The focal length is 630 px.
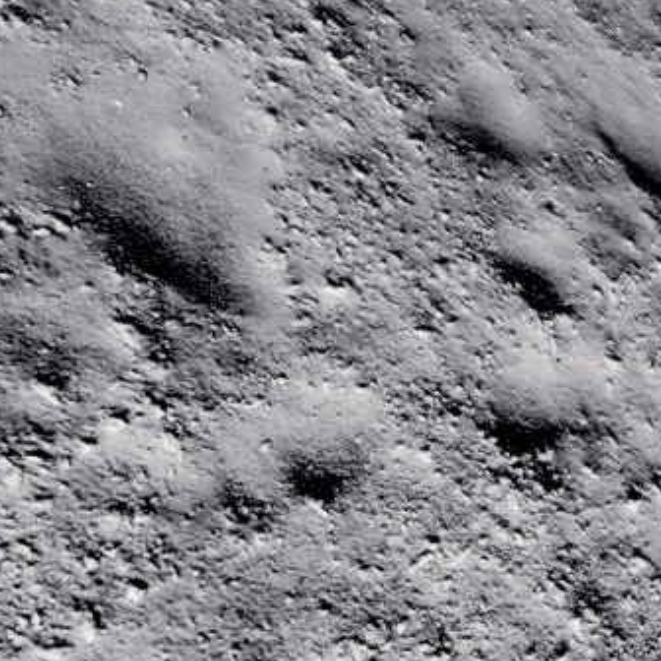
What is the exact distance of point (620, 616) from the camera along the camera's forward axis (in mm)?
3502

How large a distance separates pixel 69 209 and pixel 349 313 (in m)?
1.48

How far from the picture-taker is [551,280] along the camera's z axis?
425 centimetres

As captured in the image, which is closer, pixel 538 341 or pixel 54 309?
pixel 54 309

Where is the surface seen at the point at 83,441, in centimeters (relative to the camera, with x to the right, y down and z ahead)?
(-104, 48, 290)

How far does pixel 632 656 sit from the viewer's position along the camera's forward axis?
11.3ft

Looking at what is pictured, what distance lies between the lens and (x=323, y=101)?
13.4 feet

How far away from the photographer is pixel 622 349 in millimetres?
4258

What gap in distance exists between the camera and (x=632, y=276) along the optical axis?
4.58 m

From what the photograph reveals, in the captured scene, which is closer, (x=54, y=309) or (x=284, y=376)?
(x=54, y=309)

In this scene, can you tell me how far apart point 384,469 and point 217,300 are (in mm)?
1237

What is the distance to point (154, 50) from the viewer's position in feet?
12.3

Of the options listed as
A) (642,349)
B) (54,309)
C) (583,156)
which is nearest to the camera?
(54,309)

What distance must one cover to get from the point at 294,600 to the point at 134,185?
86.7 inches

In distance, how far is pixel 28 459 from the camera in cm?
281

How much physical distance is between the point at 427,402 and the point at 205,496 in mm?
1304

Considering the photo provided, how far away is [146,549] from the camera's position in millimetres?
2833

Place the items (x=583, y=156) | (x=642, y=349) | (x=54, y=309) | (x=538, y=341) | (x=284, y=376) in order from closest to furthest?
1. (x=54, y=309)
2. (x=284, y=376)
3. (x=538, y=341)
4. (x=642, y=349)
5. (x=583, y=156)

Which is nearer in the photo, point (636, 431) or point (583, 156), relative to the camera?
point (636, 431)

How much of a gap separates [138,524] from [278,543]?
62 cm

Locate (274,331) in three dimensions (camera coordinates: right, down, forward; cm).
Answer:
(-27, 0, 339)

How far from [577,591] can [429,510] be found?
1.04 meters

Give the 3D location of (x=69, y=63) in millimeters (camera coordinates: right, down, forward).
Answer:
(-1341, -1409, 3528)
